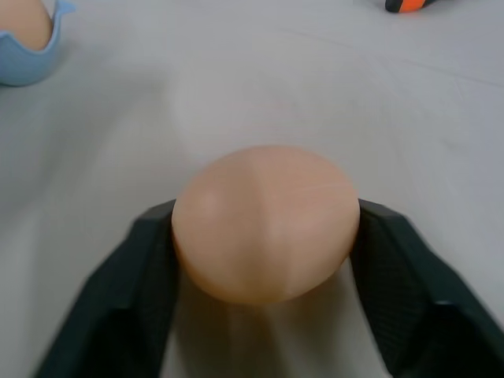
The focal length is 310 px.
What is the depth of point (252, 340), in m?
0.085
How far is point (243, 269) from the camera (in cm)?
7.1
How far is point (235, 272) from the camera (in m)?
0.071
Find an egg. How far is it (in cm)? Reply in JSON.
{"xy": [264, 220], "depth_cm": 7.1}
